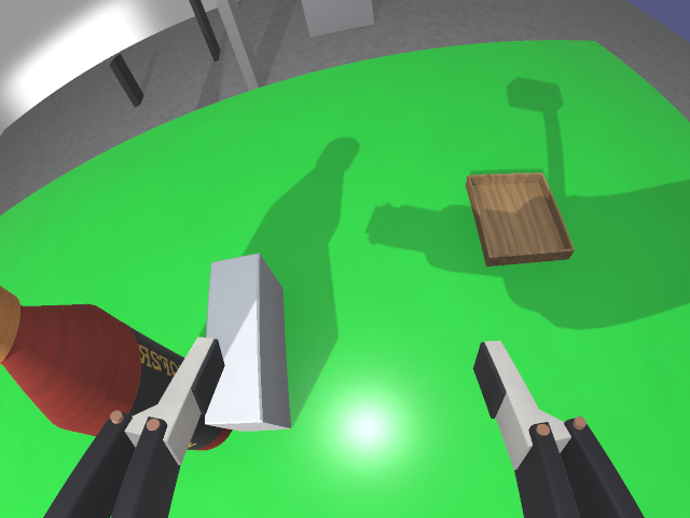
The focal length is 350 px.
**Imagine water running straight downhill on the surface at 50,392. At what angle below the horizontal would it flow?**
63 degrees.

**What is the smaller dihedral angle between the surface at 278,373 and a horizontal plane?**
90 degrees.

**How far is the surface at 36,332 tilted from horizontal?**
63 degrees.

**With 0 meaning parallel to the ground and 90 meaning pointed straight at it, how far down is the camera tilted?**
58 degrees.

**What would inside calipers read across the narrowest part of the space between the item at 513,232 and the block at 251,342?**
15.9 centimetres.

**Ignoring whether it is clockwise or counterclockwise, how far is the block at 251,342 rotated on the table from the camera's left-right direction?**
83 degrees.

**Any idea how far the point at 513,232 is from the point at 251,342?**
21.8 centimetres.

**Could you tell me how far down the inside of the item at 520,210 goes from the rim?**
1.2 centimetres.

